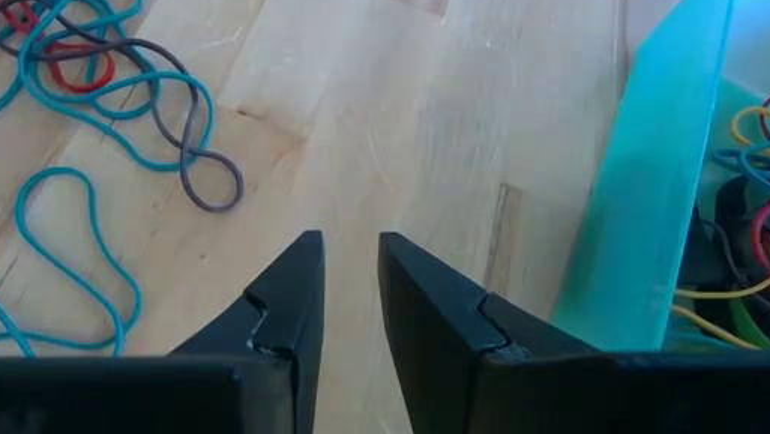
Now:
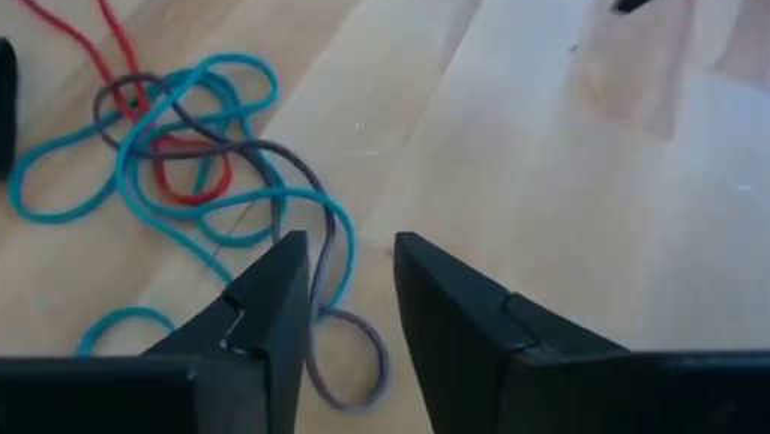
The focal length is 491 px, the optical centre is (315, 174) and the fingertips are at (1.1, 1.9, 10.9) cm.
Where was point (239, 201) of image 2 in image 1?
[123, 86]
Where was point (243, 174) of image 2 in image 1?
[123, 66]
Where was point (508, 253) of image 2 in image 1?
[326, 101]
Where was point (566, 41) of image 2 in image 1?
out of view
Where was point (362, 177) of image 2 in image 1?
[216, 60]
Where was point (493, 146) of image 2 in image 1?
[315, 28]
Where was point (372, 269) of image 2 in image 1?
[228, 123]
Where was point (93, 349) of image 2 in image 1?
[26, 202]
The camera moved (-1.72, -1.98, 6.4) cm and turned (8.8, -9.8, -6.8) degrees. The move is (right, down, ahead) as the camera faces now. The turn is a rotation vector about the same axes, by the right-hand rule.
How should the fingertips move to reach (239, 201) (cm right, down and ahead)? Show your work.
Same point in image 1: (123, 86)
Lens distortion: small
With the camera's turn undone = (123, 86) rotated by (-8.8, 9.8, 6.8) degrees = (224, 149)
Disparity in y = 149 − 201 = -52 px
Pixels from centre = 149 − 174 = -25 px
Depth = (focal length × move down − pixels from centre × move ahead) / disparity = (491 × (-1.98) − (-25) × 6.4) / (-52) = (-972.18 − (-160)) / (-52) = -812.18 / (-52) = 15.6 cm
Right of the camera = (x − centre x) × depth / focal length = (239 − 315) × 15.6 / 491 = -2.4 cm
Down from the camera = (y − centre y) × depth / focal length = (201 − 174) × 15.6 / 491 = 0.9 cm
From the fingertips = (right, down, depth) − fingertips = (-2.4, 0.9, 15.6) − (1.1, 1.9, 10.9) = (-3.5, -1.0, 4.7) cm
If I closed now, would that point be between the fingertips? no
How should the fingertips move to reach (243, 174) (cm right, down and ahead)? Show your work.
Same point in image 1: (123, 66)
Lens distortion: small
With the camera's turn undone = (123, 66) rotated by (-8.8, 9.8, 6.8) degrees = (226, 131)
Disparity in y = 131 − 174 = -43 px
Pixels from centre = 131 − 174 = -43 px
Depth = (focal length × move down − pixels from centre × move ahead) / disparity = (491 × (-1.98) − (-43) × 6.4) / (-43) = (-972.18 − (-275.2)) / (-43) = -696.98 / (-43) = 16.2 cm
Right of the camera = (x − centre x) × depth / focal length = (243 − 315) × 16.2 / 491 = -2.4 cm
Down from the camera = (y − centre y) × depth / focal length = (174 − 174) × 16.2 / 491 = 0.0 cm
From the fingertips = (right, down, depth) − fingertips = (-2.4, 0.0, 16.2) − (1.1, 1.9, 10.9) = (-3.5, -1.9, 5.3) cm
If I closed now, would that point be between the fingertips? no
